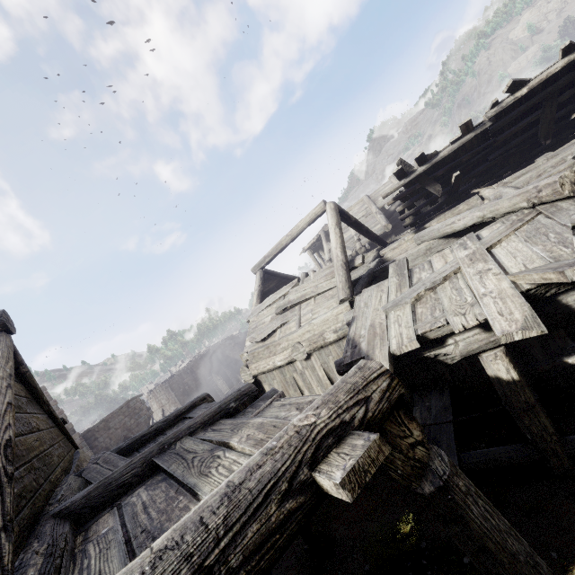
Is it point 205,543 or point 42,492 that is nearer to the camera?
point 205,543

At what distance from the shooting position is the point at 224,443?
8.48 feet

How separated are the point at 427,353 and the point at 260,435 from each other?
3.75 m

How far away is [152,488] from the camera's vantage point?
2.54 metres

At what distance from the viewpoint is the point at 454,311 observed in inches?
177

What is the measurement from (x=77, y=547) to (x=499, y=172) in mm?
15851

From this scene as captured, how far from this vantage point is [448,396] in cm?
677

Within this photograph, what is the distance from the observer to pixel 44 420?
5.30 meters

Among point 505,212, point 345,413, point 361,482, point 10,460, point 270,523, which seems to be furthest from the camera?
point 505,212

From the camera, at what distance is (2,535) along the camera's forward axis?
5.32ft

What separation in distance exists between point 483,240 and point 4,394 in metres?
7.59

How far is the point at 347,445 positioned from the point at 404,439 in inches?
35.2

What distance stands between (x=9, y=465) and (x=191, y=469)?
1.32 meters

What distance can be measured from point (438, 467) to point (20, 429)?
4575mm

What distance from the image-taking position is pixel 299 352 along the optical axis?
29.1 ft

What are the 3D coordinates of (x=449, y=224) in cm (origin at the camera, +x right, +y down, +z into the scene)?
(435, -170, 771)

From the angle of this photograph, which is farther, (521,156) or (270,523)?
(521,156)

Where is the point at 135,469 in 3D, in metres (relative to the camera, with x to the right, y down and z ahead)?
(-1.56, 1.87, 2.95)

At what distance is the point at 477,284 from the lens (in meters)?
4.60

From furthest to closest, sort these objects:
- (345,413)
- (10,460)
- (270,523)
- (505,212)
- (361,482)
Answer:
(505,212)
(10,460)
(345,413)
(361,482)
(270,523)

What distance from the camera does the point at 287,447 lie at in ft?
5.42

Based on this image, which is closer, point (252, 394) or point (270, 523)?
point (270, 523)

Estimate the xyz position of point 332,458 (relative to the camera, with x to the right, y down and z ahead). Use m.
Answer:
(0.26, 0.97, 1.62)
